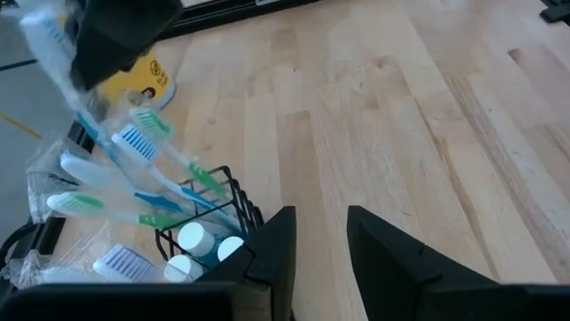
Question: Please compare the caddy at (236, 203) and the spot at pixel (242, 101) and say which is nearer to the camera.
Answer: The caddy at (236, 203)

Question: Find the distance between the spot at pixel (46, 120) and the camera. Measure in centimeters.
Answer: Approx. 209.3 cm

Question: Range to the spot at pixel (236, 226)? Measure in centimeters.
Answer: Approx. 27.8 cm

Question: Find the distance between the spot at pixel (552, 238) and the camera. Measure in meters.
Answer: Approx. 0.279 m

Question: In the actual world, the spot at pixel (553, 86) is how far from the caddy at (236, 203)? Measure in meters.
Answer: Approx. 0.404 m

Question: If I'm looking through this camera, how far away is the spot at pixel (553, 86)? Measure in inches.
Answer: Approx. 14.7 in

